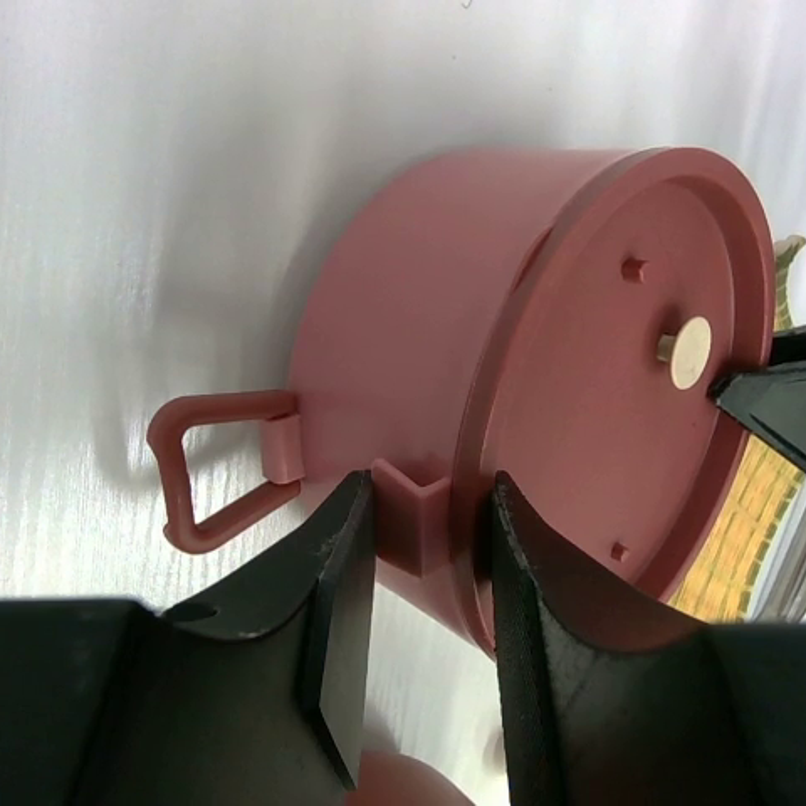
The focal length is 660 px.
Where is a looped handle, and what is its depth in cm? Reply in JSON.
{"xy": [271, 407], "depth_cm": 16.4}
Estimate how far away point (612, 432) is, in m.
0.182
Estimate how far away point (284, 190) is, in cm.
17.2
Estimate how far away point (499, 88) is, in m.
0.210
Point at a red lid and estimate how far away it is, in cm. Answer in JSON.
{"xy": [588, 403], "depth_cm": 16.9}
